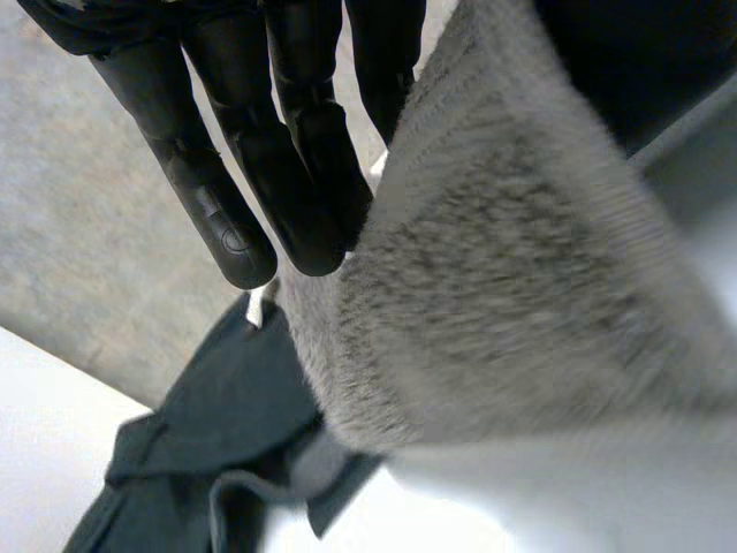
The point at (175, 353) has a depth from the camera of 63.6 centimeters.
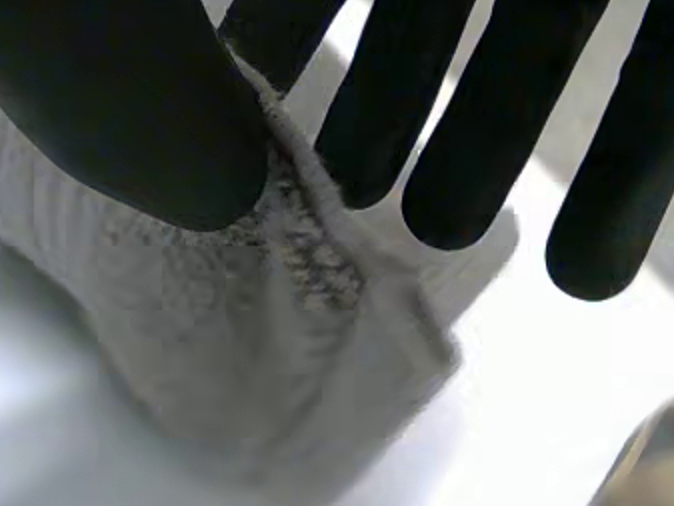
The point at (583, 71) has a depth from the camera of 59.6 centimeters.
